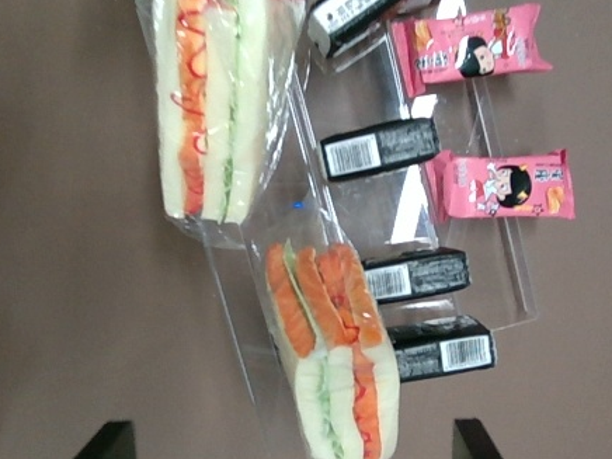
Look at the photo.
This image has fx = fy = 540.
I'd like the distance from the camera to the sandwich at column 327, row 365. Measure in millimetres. roughly 232 millimetres
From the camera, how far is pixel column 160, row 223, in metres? roughly 0.479 metres
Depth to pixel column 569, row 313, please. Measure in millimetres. roughly 492 millimetres
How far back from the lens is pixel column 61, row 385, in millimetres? roughly 487 millimetres
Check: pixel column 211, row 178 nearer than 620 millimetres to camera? yes
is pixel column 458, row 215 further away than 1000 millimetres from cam no
